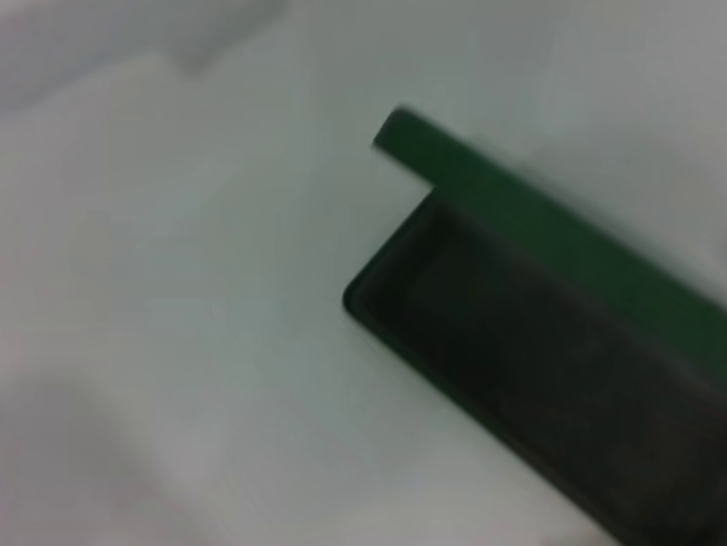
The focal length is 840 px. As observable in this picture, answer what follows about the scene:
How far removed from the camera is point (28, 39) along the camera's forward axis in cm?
43.3

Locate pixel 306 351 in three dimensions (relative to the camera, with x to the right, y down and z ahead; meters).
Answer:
(-0.022, 0.031, 0.332)

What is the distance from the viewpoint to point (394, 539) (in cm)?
29.8

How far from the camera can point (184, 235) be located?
0.369 metres

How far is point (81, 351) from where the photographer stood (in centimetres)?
36.7

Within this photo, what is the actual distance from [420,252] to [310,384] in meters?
0.067

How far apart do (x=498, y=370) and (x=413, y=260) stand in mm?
53

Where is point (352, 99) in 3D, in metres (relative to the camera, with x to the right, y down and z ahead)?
(-0.005, -0.074, 0.364)

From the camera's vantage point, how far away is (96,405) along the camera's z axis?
1.166 ft

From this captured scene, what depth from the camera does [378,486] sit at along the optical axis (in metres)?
0.305

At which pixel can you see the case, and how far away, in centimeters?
[588,416], 28.4 centimeters

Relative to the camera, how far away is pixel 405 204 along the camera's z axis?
0.339 metres

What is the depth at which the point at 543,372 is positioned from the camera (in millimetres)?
293

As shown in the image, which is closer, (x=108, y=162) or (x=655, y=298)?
(x=655, y=298)

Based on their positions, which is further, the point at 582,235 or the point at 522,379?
the point at 522,379

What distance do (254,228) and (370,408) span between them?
9.5 centimetres

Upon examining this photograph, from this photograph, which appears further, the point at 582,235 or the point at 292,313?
the point at 292,313

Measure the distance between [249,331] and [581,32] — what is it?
17.9cm
